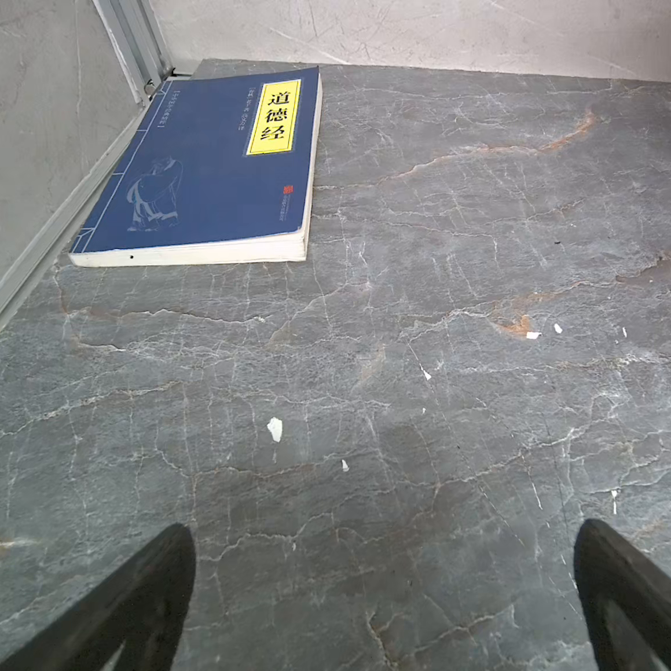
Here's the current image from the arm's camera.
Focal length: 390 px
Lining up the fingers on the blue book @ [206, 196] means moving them 10 cm to the left and 5 cm up.
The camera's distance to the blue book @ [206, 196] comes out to 23 cm.
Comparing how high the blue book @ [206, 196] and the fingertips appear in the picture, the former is higher.
